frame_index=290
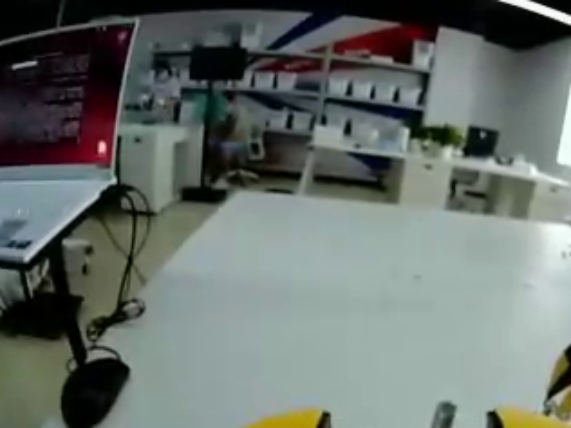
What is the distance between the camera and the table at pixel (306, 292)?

roughly 2.1 feet

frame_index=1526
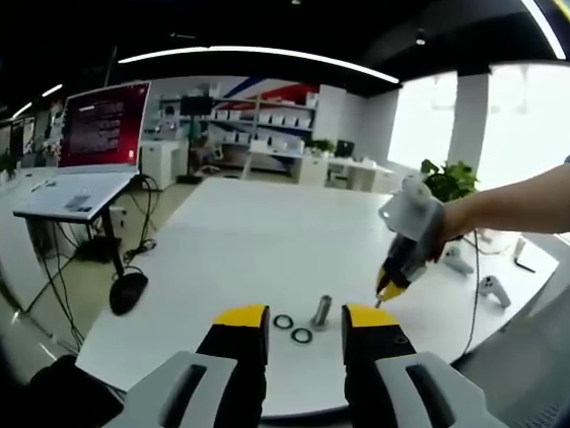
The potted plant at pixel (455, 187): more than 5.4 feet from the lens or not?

no

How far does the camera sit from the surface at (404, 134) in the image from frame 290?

roughly 10.7 feet

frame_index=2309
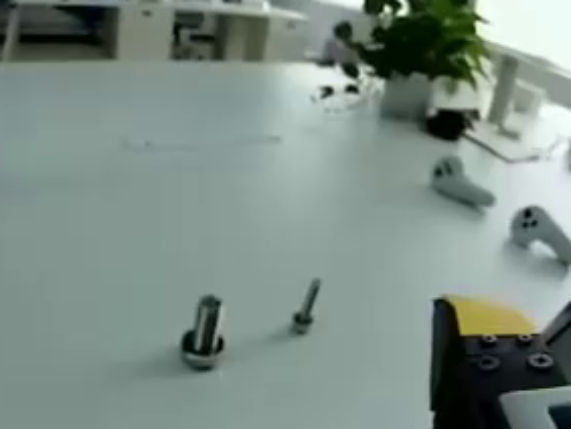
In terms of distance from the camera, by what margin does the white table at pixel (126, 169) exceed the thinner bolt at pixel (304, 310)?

roughly 0.7 feet

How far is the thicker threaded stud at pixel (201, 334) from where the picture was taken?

roughly 1.1 feet

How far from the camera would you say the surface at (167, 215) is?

roughly 1.7 feet

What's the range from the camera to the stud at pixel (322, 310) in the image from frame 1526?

roughly 1.0 feet

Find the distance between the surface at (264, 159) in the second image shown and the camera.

roughly 18.1 feet

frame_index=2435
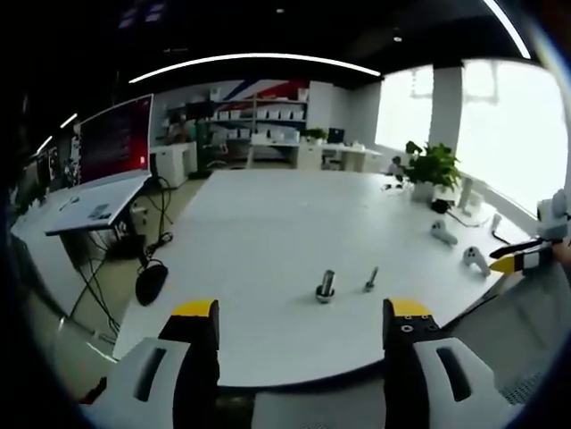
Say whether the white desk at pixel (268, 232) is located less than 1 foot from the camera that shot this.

no

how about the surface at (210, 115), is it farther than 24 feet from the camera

no

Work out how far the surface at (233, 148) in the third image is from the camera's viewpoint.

roughly 2.4 feet

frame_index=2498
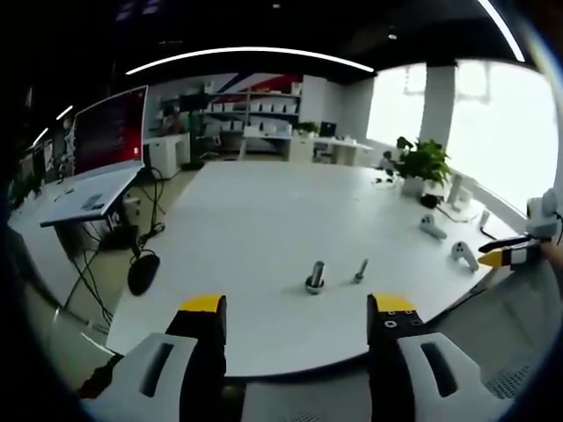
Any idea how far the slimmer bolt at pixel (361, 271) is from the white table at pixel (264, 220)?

roughly 1.0 feet

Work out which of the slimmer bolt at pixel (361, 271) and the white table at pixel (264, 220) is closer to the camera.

the slimmer bolt

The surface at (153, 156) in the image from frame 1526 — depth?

roughly 9.3 feet

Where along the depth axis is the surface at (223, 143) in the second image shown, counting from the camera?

roughly 16.2 feet

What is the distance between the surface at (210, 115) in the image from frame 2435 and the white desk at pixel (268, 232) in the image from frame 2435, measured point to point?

roughly 12.4 feet

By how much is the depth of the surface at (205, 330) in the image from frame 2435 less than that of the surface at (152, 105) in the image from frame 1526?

15.0 feet

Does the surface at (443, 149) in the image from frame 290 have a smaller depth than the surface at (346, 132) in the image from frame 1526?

yes

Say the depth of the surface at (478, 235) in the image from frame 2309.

roughly 2.0 feet

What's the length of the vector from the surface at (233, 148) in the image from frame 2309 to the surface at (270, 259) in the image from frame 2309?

roughly 1.0 feet

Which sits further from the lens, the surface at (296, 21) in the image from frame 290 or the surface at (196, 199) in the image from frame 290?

the surface at (296, 21) in the image from frame 290

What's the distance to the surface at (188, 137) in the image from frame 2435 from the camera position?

roughly 11.0 feet

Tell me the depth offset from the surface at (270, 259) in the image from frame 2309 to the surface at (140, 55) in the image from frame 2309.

roughly 7.6 feet

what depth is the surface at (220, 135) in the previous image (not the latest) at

roughly 15.7 feet

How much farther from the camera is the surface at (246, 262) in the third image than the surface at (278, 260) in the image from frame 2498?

0.2 feet

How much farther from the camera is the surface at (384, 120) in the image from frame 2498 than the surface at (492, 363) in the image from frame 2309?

10.7 feet

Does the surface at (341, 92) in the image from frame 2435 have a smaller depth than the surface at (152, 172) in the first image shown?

no

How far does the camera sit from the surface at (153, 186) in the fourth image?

roughly 9.8 feet

